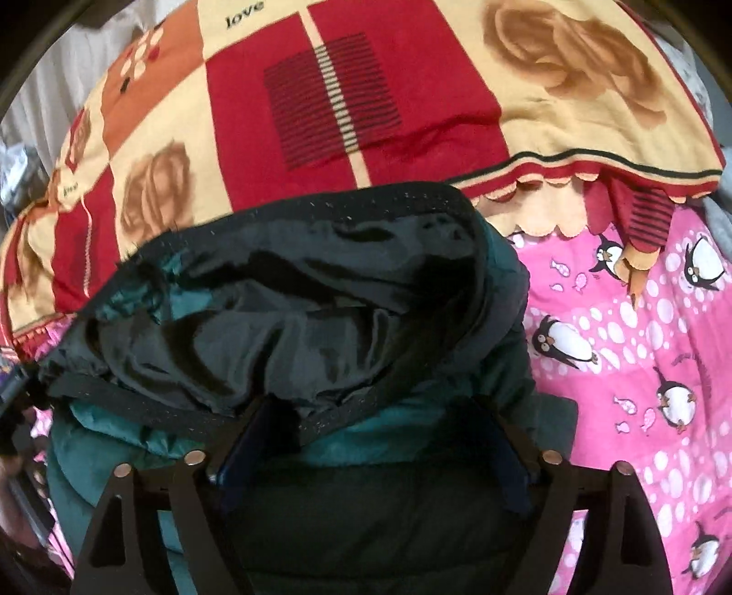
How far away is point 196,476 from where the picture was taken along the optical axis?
0.197 ft

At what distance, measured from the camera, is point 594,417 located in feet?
0.440

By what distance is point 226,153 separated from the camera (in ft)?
0.757

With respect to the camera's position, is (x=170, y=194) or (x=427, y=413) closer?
(x=427, y=413)

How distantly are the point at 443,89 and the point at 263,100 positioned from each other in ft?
0.574

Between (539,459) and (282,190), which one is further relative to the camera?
(282,190)

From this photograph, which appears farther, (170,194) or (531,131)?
(170,194)

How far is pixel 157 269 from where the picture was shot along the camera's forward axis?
15.4cm

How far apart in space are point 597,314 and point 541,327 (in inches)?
2.50

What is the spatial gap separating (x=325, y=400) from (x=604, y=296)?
0.243 meters

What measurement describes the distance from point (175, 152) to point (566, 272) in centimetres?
44.5

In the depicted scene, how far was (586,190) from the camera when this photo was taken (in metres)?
0.174

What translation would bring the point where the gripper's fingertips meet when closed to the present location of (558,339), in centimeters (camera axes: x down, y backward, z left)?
(-2.5, -4.9, -14.1)

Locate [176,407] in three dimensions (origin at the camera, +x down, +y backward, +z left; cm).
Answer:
(4.5, -12.3, 10.4)

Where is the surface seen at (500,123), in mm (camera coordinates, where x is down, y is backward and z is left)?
(-170, -176, -111)

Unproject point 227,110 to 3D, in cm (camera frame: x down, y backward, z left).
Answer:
(-23.1, -21.1, 15.3)

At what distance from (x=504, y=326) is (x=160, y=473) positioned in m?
0.134

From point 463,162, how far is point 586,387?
199mm

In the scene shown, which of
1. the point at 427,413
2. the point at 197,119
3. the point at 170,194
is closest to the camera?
the point at 427,413

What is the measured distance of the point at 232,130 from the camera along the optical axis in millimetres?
220

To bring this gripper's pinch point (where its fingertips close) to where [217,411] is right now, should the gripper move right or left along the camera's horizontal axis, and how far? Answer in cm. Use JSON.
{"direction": "left", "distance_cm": 7.6}

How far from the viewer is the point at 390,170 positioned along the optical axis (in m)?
0.218

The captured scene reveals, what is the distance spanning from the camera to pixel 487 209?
0.212 meters

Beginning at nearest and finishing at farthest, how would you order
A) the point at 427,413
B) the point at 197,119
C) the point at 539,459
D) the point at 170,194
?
the point at 539,459, the point at 427,413, the point at 197,119, the point at 170,194

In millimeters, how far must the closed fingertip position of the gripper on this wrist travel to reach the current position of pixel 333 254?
70

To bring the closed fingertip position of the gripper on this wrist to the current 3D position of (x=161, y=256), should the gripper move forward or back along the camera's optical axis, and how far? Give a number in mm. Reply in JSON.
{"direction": "forward", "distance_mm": 22}

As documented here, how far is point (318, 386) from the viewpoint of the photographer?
11.7 centimetres
